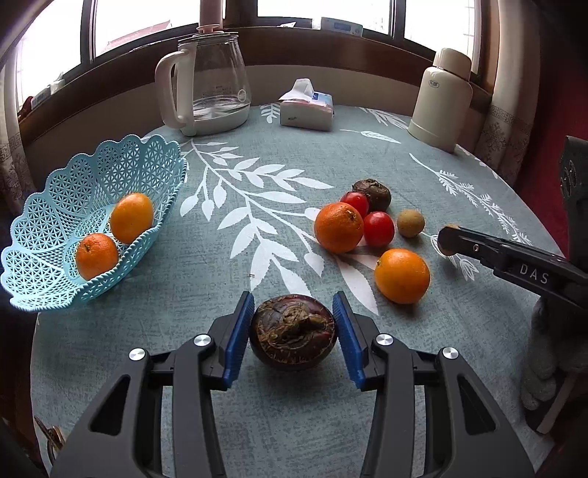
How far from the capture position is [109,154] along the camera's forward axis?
18.9cm

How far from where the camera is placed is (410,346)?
0.405 feet

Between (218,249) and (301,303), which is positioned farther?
(218,249)

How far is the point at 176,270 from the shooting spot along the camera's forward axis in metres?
0.157

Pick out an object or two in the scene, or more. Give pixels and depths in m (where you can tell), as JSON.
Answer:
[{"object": "brown fruit", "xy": [449, 253], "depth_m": 0.156}, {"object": "dark purple wrinkled round fruit", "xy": [293, 339], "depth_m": 0.095}, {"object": "light blue lattice plastic basket", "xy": [55, 206]}]

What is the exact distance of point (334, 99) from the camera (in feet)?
1.811

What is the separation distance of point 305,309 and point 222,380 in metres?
0.052

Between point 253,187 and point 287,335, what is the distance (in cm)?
17.4

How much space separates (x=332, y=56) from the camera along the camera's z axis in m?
0.461

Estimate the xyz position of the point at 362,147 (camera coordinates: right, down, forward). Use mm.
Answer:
(108, -142, 313)

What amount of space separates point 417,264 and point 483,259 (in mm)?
54

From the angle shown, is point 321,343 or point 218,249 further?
point 218,249

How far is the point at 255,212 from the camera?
0.679 feet

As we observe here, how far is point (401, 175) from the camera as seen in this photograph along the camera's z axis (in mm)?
279

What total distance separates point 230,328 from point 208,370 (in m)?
0.024

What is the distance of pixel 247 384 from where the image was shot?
105mm

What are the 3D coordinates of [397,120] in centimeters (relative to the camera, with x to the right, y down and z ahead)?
(27.4, -31.2, 47.9)

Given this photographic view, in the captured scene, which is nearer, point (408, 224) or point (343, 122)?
point (408, 224)
